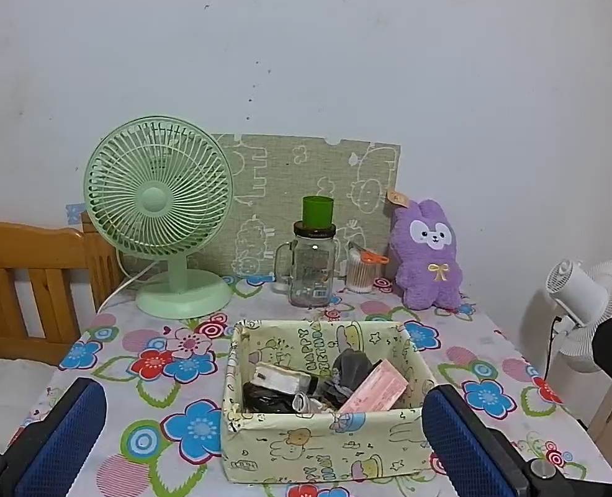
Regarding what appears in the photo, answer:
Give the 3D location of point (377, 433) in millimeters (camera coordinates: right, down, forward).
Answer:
(65, 156, 297)

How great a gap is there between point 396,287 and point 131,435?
581 millimetres

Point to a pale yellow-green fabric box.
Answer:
(320, 450)

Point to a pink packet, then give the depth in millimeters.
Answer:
(374, 386), 363 millimeters

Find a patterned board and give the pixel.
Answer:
(321, 186)

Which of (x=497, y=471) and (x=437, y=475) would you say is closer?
(x=497, y=471)

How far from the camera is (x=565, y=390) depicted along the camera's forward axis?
1.089 meters

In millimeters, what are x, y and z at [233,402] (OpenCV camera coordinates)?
(-58, 128, 295)

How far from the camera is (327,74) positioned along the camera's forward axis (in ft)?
2.228

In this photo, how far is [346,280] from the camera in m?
0.764

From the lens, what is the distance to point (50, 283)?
2.302ft

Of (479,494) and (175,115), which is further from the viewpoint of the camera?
(175,115)

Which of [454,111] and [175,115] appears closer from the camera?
[175,115]

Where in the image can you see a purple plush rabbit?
(429,256)

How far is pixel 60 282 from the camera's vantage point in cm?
70.4

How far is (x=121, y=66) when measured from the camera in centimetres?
61.8

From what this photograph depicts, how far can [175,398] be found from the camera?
41.3 cm

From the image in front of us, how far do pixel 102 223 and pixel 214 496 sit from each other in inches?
16.11

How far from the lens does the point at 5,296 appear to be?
2.273ft

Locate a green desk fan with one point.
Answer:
(159, 205)

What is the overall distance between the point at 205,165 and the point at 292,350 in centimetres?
26.9

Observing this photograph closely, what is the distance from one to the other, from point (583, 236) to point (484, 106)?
1.620 ft

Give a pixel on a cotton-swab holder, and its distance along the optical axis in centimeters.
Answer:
(360, 270), 72.6 centimeters
